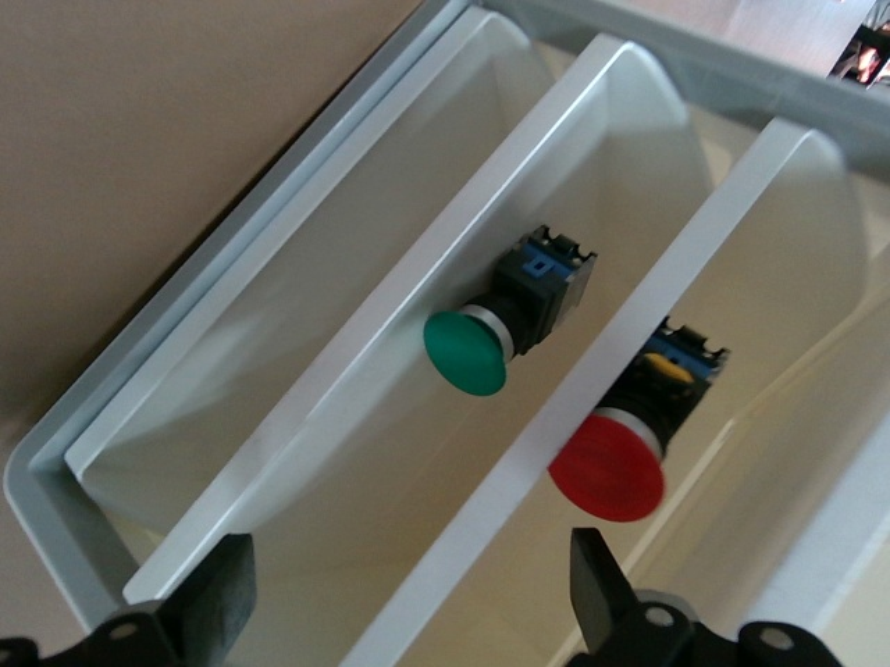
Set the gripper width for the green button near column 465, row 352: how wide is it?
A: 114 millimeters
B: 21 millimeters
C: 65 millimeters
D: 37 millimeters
D
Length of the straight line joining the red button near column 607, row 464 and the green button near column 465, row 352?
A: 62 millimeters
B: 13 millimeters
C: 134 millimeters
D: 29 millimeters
A
